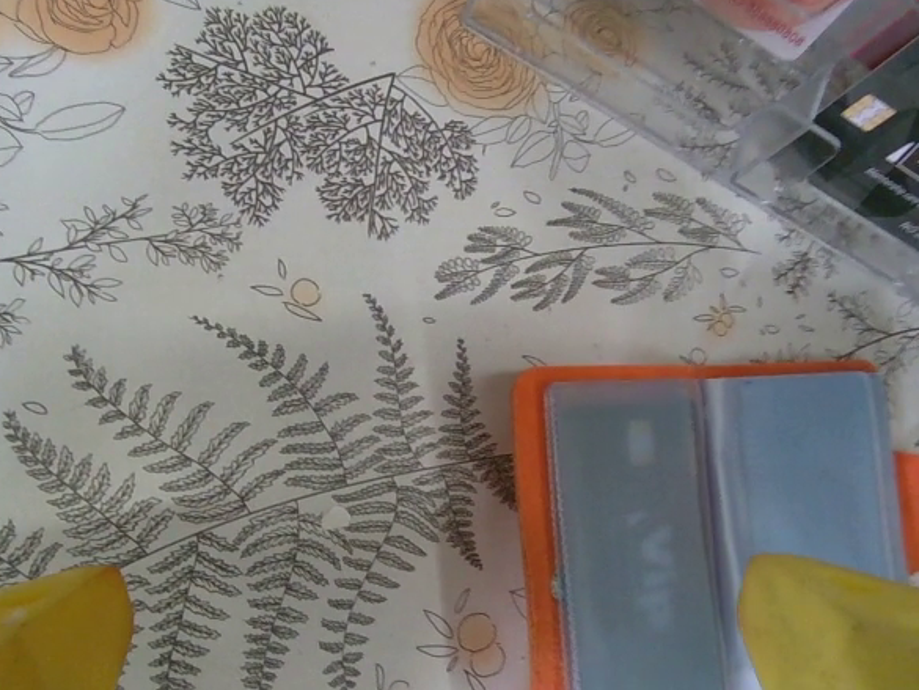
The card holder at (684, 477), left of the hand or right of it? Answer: right
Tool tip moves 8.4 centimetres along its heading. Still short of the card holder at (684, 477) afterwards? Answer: no
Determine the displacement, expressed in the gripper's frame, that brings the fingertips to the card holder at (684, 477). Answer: right 6.9 centimetres, down 2.7 centimetres, forward 6.6 centimetres
